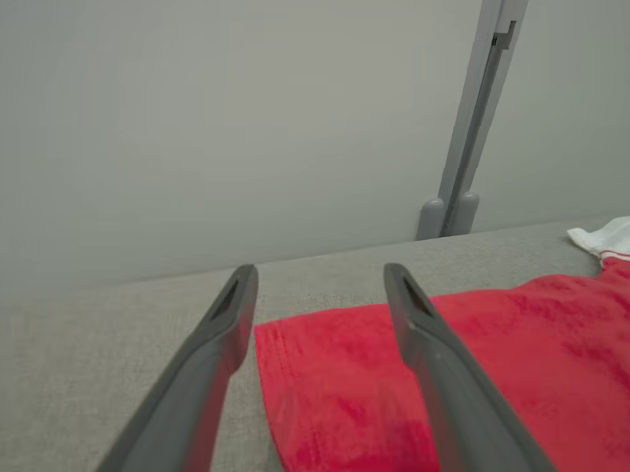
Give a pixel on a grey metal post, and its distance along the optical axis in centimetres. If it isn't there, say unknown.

(467, 130), 50.2 cm

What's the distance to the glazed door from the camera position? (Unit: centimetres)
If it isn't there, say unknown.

unknown

